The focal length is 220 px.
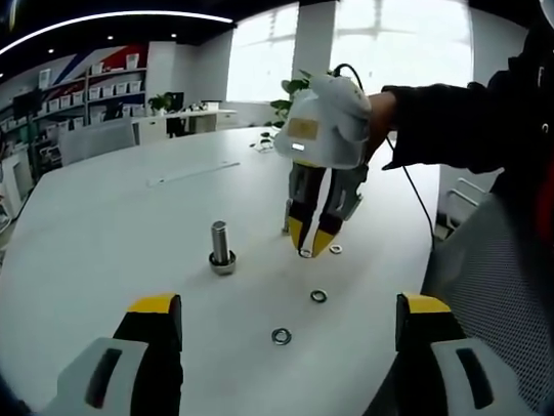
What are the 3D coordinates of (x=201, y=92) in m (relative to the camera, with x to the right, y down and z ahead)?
(-1.688, -2.526, 4.086)

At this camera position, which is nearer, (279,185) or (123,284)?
(123,284)

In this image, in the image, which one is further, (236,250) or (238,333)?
(236,250)

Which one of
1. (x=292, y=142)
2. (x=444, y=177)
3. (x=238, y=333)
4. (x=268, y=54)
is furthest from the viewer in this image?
(x=268, y=54)

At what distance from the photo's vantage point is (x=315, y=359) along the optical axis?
16.5 cm

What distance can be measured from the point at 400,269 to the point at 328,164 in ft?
0.76

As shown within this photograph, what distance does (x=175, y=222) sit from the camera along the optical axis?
0.35 metres

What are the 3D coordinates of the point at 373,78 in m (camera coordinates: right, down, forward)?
(1.030, -1.393, 1.863)

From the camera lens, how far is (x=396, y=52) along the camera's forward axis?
156.8 cm

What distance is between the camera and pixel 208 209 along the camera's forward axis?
0.40 meters

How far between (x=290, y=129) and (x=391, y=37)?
2.52 meters

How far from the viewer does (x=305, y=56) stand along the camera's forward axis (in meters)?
2.24

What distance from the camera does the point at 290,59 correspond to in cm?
251.2

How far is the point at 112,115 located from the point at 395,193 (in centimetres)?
404.3

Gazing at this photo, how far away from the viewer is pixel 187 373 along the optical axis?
0.14 meters

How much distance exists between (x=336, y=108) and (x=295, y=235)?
0.17m

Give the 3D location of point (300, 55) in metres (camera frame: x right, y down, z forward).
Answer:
(0.291, -1.953, 2.279)

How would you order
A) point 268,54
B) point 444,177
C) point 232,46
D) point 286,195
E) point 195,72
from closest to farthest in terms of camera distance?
point 286,195 → point 444,177 → point 268,54 → point 232,46 → point 195,72

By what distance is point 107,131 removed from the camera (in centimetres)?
74.2

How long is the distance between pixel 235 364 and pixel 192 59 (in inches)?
219.61

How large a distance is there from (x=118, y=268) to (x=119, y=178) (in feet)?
1.31

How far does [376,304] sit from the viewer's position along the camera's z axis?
0.732ft
